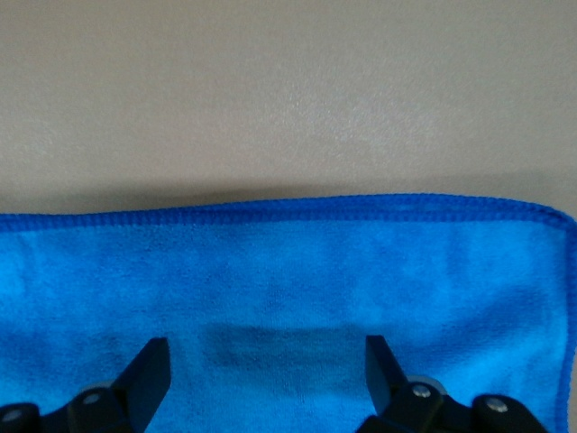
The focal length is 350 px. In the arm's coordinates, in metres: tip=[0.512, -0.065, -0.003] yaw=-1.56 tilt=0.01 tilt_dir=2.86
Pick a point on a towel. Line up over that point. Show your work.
Towel: at (288, 299)
Going straight down, the gripper lands at: (267, 345)
Offset right in the image: about 0.010 m
Offset up in the image: about 0.024 m
Image right, in the arm's axes = (cos(yaw), sin(yaw)) = (cos(-1.56), sin(-1.56)) = (0.011, -1.000)
Image up, in the arm's axes = (-sin(yaw), cos(yaw)) = (1.000, 0.011)
Move = offset right * image right + offset up * image up = 0.010 * (0.011, -1.000) + 0.024 * (1.000, 0.011) = (0.024, -0.010) m
Target = tip + move = (0.512, -0.065) + (0.024, -0.010) = (0.536, -0.075) m
Distance to move = sqrt(0.024^2 + (-0.010)^2) = 0.026 m
Lined up before the move (within 0.02 m)? 0.026 >= 0.02, so no
